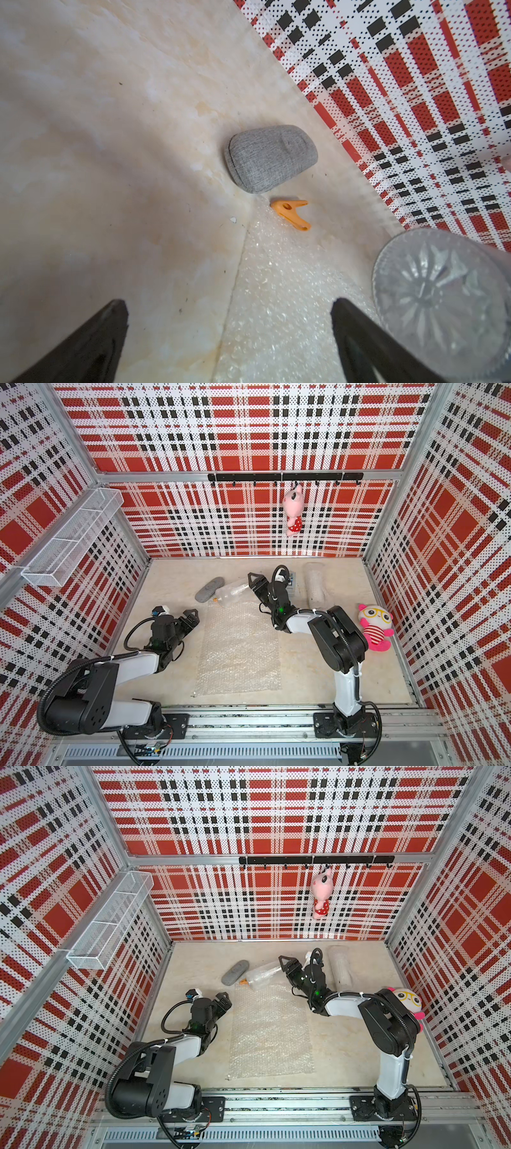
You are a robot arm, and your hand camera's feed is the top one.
<question>Is the closest approach of the TCP's axis to the oblong grey case at 272,157 within 2 cm?</question>
<answer>Nope</answer>
<question>How far away along the pointing direction is the oblong grey case at 272,157 from the gripper fingertips (cm)? Answer in a sentence.</question>
<answer>That'd be 13.7 cm.</answer>
